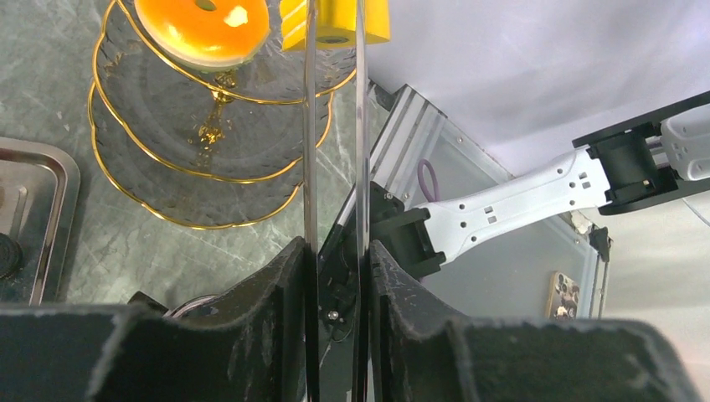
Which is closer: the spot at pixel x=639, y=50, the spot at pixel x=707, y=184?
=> The spot at pixel x=707, y=184.
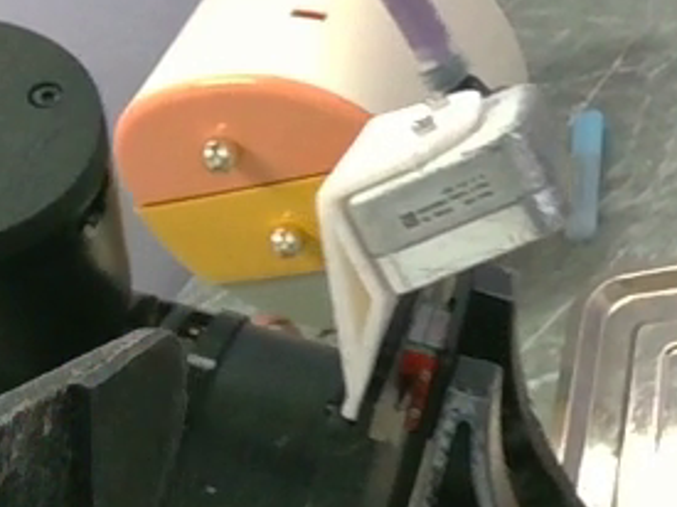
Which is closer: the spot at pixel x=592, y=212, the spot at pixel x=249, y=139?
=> The spot at pixel x=249, y=139.
